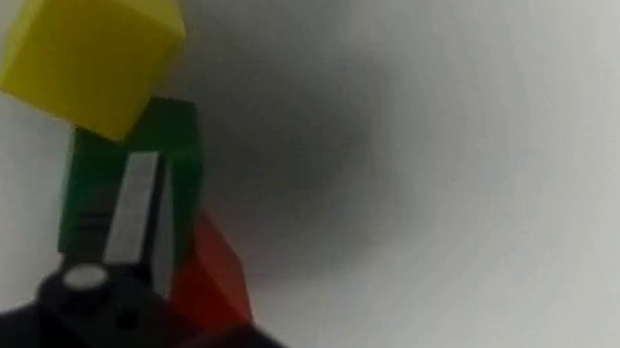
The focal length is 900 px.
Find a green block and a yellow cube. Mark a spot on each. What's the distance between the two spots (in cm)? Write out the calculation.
Green block: pixel (168, 128), depth ≈ 36.1 cm
Yellow cube: pixel (97, 32), depth ≈ 30.6 cm
Offset in the image plane ≈ 4.1 cm
Depth offset = 36.1 − 30.6 = 5.5 cm
Distance = √(offset in the image plane² + depth offset²) = √(4.1² + 5.5²) = 6.9 cm
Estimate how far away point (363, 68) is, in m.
0.382
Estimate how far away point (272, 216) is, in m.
0.410
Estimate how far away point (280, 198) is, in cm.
40.6
